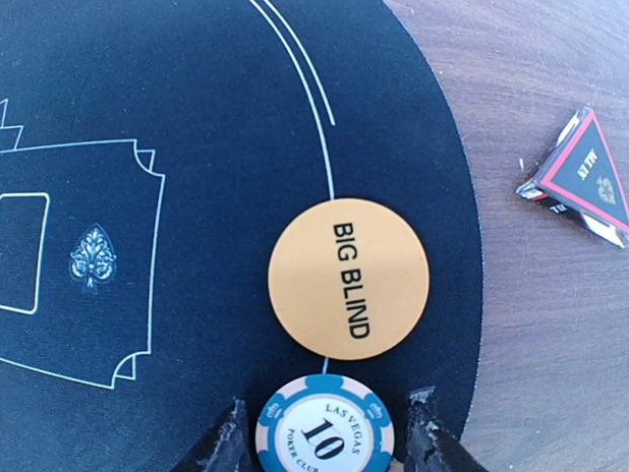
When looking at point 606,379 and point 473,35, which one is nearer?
point 606,379

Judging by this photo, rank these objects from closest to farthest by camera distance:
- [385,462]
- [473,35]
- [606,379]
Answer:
[385,462] → [606,379] → [473,35]

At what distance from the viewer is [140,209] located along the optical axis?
105 millimetres

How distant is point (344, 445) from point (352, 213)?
0.068 metres

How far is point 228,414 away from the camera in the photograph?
0.082 metres

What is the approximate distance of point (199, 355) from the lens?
9.8cm

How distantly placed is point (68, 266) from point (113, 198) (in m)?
0.029

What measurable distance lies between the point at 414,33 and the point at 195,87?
94 mm

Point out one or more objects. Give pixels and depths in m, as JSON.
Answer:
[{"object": "blue-and-white ten chip", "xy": [325, 416], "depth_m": 0.087}, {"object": "orange BIG BLIND button", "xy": [347, 278], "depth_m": 0.100}]

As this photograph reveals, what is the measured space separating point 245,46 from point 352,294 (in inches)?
3.95

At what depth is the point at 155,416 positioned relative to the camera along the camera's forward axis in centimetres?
9.3

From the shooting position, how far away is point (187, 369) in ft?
0.316

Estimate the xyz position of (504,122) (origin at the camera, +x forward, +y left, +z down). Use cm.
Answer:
(12.1, -7.7, -4.6)

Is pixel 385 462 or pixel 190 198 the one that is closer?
pixel 385 462

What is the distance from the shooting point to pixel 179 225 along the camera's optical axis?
0.105 metres

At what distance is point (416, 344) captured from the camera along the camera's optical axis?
101mm

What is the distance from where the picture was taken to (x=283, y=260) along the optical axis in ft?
0.330

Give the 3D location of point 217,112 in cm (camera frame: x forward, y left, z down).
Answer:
(11.3, 3.4, -4.3)
